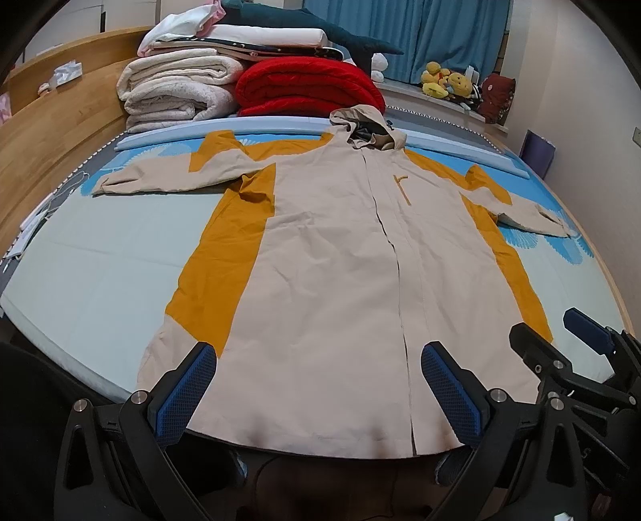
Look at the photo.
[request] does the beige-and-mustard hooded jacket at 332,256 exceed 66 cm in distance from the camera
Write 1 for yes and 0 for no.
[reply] 0
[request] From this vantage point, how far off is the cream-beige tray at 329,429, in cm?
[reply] No cream-beige tray in this image
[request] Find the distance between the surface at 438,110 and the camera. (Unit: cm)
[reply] 109.5
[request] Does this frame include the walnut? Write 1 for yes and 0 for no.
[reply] 0
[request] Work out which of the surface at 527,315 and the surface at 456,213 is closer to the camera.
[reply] surface at 527,315
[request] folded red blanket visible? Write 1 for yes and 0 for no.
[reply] 1
